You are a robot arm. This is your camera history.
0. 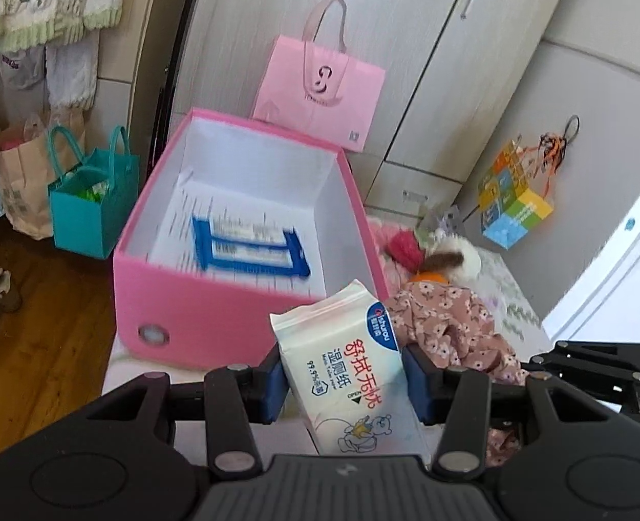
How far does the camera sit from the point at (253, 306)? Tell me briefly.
Depth: 9.8 in.
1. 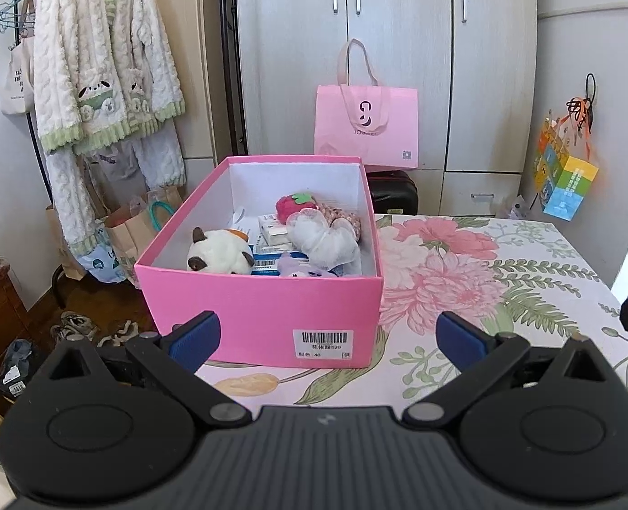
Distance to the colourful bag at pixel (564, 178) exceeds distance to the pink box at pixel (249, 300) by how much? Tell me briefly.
By about 17.1 in.
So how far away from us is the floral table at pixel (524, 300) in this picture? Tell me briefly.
I'd say 14.0 in.
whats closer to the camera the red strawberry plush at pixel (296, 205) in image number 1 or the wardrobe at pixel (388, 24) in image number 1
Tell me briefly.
The red strawberry plush is nearer the lens.
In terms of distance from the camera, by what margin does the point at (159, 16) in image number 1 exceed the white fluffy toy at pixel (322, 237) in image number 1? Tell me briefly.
Depth difference is 17.6 in.
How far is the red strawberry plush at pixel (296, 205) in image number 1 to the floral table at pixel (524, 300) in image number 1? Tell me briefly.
About 12.4 in.
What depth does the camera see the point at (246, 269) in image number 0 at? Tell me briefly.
About 15.2 in.
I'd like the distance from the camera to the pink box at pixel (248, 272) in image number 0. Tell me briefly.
Roughly 15.3 in from the viewpoint.
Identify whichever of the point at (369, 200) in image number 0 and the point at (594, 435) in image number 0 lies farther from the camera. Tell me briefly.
Farther: the point at (369, 200) in image number 0
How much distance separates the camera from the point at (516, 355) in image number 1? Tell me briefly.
I'd estimate 3.0 in.
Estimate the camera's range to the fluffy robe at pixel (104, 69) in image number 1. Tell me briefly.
About 27.7 in from the camera.
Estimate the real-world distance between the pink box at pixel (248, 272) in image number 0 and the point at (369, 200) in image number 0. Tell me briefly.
About 38.8 in.
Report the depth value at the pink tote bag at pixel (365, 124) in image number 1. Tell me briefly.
That's 36.7 in.
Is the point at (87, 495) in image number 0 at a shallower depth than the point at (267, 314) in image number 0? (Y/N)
Y
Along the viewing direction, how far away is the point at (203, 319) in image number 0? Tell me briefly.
The camera is 10.0 in from the point at (203, 319) in image number 0.
